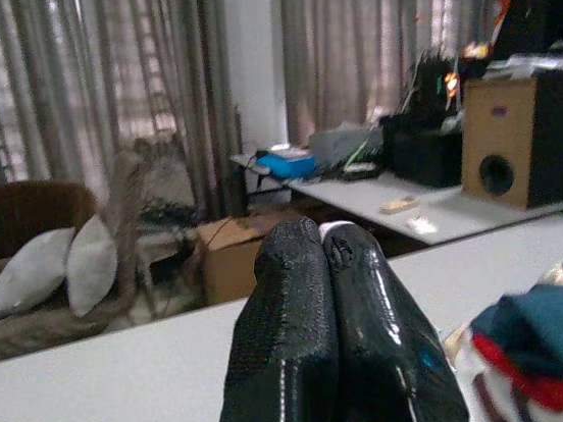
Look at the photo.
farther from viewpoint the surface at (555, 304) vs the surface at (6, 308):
surface at (6, 308)
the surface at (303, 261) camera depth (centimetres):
7.5
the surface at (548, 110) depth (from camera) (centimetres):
94.4
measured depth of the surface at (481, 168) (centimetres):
110.4
